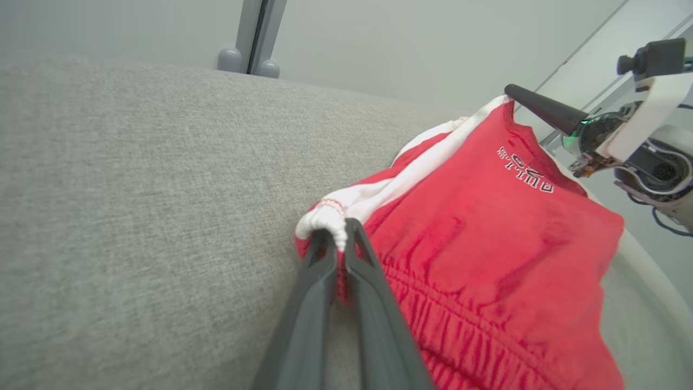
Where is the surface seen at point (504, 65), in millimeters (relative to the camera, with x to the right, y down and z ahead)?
(500, -442, 814)

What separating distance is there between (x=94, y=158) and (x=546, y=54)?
44.37 inches

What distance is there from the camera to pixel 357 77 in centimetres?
63.3

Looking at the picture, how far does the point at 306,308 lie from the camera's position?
0.066 meters

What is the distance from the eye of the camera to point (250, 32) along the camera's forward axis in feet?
1.491

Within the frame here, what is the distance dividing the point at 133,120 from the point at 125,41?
15.77 inches

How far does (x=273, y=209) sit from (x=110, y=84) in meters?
0.112

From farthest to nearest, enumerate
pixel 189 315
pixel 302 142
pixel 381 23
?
pixel 381 23
pixel 302 142
pixel 189 315

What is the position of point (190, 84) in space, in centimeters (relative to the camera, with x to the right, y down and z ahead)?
(-10.0, -7.8, 16.5)

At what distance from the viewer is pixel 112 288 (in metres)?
0.077

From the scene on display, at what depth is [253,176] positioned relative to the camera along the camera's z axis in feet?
0.435

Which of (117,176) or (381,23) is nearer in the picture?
(117,176)

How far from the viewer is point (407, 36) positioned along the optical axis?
0.596m

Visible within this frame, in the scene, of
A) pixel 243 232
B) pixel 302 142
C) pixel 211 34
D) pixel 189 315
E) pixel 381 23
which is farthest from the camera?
pixel 381 23

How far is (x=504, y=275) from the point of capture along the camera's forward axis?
0.475 feet

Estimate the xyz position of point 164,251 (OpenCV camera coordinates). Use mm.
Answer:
(-64, 16, 91)

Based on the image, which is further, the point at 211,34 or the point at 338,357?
the point at 211,34

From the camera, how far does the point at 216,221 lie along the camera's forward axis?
0.353 feet

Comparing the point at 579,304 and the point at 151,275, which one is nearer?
the point at 151,275

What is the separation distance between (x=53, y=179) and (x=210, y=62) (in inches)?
18.55

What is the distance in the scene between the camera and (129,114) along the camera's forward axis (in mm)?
125

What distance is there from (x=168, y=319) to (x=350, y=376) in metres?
0.064

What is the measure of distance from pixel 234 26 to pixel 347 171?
0.430m
